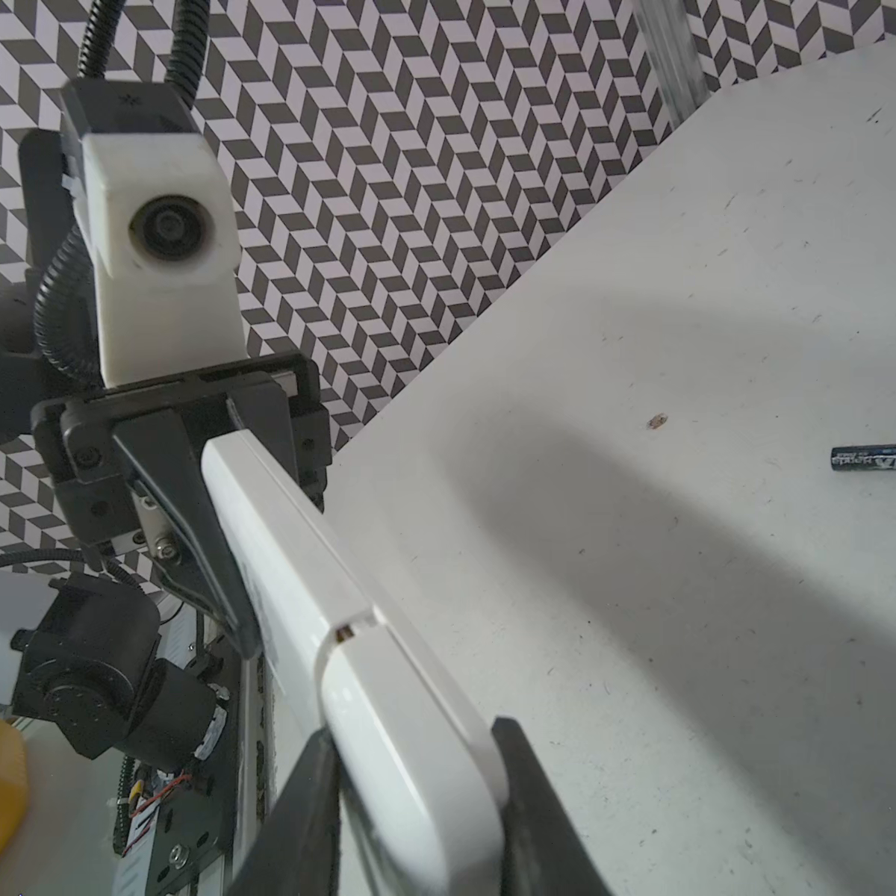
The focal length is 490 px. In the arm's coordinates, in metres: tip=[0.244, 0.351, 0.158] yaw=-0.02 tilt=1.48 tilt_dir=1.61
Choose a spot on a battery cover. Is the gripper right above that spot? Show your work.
Battery cover: at (399, 722)
Spot straight below the gripper: (395, 759)
Gap right in the picture ≈ 0.014 m
Gap up in the picture ≈ -0.008 m, ignoring height (the point only appears above the landing spot because of the viewpoint)
Picture right, in the arm's axes = (cos(yaw), sin(yaw)) = (cos(-0.02), sin(-0.02)) = (1.000, -0.020)
Picture up, in the arm's axes = (-sin(yaw), cos(yaw)) = (0.020, 1.000)
Move = gap right × picture right + gap up × picture up = 0.014 × (1.000, -0.020) + (-0.008) × (0.020, 1.000) = (0.014, -0.008) m
Target = tip + move = (0.244, 0.351) + (0.014, -0.008) = (0.258, 0.343) m
Length of the move = √(0.014² + (-0.008)²) = 0.016 m
Lined up (within 0.02 m)? 0.016 < 0.02, so yes
